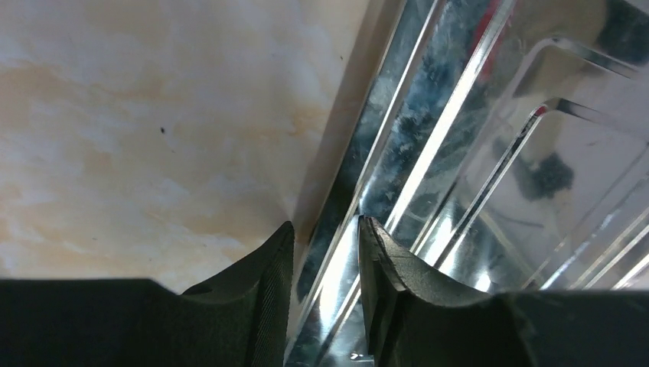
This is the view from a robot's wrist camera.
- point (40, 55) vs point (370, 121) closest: Point (40, 55)
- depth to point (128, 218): 13.0 cm
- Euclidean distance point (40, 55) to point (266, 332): 10.2 cm
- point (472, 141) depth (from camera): 14.7 cm
